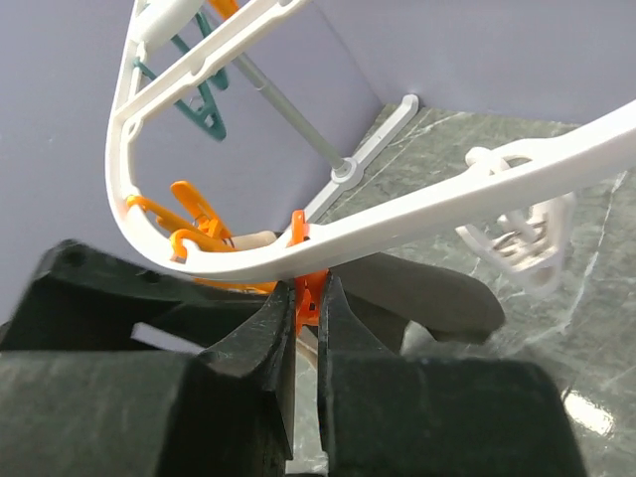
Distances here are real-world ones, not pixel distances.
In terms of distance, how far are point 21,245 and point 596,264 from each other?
71.8 centimetres

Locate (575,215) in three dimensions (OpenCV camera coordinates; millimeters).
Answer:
(304, -26, 471)

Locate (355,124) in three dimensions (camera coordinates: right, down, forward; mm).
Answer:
(60, -227, 792)

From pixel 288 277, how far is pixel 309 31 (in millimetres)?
649

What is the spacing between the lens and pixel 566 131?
53.0 cm

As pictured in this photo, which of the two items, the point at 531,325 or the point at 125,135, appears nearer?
the point at 125,135

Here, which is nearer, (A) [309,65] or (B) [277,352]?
(B) [277,352]

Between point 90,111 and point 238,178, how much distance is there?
0.239 metres

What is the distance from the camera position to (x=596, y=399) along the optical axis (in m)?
0.377

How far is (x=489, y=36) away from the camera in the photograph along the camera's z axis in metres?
0.503

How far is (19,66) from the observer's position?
0.463 m

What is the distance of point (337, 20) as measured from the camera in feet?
2.201

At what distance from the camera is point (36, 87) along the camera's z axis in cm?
47.9

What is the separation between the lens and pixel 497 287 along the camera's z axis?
1.596 feet

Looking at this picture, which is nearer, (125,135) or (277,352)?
(277,352)

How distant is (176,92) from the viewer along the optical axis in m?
0.218

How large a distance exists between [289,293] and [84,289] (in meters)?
0.104
